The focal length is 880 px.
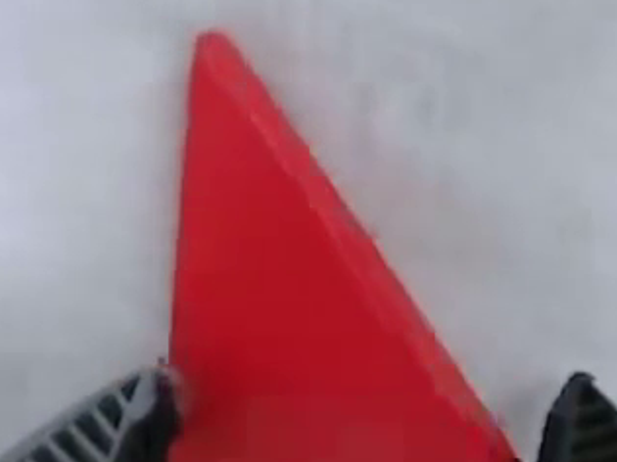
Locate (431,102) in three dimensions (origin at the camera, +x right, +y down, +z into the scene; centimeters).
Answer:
(1.5, -1.6, 11.3)

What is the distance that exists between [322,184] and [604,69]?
0.122 ft

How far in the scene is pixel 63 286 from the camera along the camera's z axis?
11.8 cm

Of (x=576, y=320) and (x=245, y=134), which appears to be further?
(x=576, y=320)

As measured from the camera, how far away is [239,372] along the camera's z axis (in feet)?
0.379

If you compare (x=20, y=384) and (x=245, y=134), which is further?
(x=20, y=384)

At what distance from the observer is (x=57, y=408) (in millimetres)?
125

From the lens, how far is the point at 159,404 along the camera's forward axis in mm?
112

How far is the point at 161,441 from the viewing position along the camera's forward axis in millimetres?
113

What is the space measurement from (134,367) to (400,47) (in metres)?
0.057

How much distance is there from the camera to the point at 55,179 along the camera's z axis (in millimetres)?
112

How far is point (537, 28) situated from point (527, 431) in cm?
5.8

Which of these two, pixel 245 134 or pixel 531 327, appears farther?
pixel 531 327

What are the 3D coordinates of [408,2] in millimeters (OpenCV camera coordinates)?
(12, -27, 108)

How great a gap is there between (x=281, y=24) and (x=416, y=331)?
4.2 cm

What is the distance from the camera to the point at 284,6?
10.7 cm

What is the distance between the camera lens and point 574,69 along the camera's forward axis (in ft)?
0.371

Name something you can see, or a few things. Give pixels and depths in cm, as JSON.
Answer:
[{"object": "red triangle", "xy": [314, 394], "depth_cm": 11.4}]
